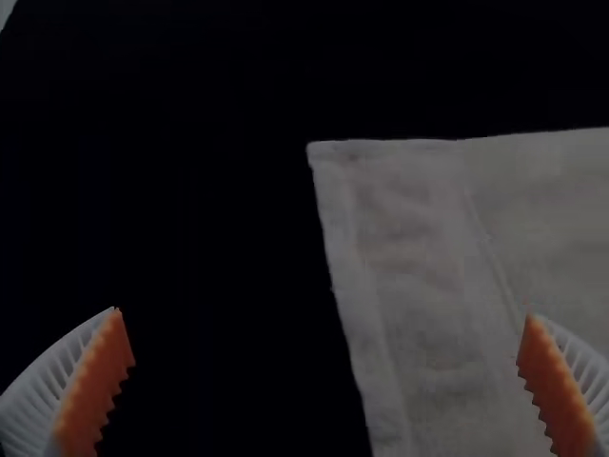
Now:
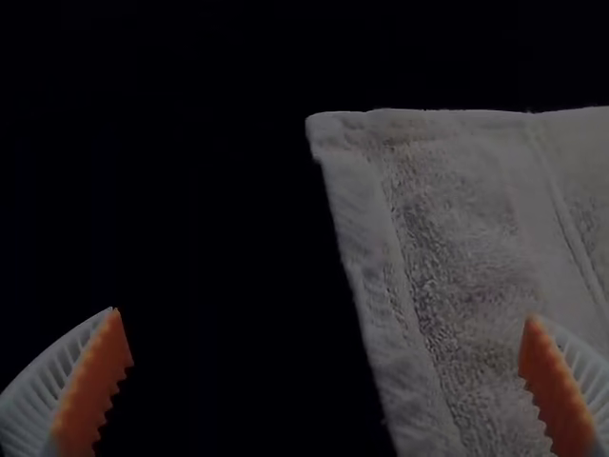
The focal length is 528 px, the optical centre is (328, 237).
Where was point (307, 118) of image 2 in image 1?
[307, 146]
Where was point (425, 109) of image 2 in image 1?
[380, 139]
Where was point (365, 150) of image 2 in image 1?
[340, 161]
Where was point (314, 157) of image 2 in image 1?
[310, 164]
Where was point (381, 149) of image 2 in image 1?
[349, 160]
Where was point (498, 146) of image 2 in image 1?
[424, 158]
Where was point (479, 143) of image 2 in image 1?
[411, 157]
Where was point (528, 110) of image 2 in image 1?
[451, 138]
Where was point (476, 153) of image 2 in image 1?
[408, 163]
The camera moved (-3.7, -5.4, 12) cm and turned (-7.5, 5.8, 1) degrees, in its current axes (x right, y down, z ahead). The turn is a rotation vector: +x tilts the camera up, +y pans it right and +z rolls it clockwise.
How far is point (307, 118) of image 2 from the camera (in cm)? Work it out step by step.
In image 1: (307, 146)
Lens distortion: small
With the camera's turn undone = (307, 146) rotated by (7.5, -5.8, -1) degrees = (249, 72)
Parallax in x = 249 - 307 = -58 px
Pixels from centre = 249 - 328 = -79 px
Depth = (focal length * move right - pixels from centre * move ahead) / parallax = (528 * (-3.7) - (-79) * 12) / (-58) = (-1953.6 - (-948)) / (-58) = -1005.6 / (-58) = 17.3 cm
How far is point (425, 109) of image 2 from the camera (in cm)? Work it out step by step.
In image 1: (380, 139)
Lens distortion: small
With the camera's turn undone = (380, 139) rotated by (7.5, -5.8, -1) degrees = (325, 65)
Parallax in x = 325 - 425 = -100 px
Pixels from centre = 325 - 328 = -3 px
Depth = (focal length * move right - pixels from centre * move ahead) / parallax = (528 * (-3.7) - (-3) * 12) / (-100) = (-1953.6 - (-36)) / (-100) = -1917.6 / (-100) = 19.2 cm
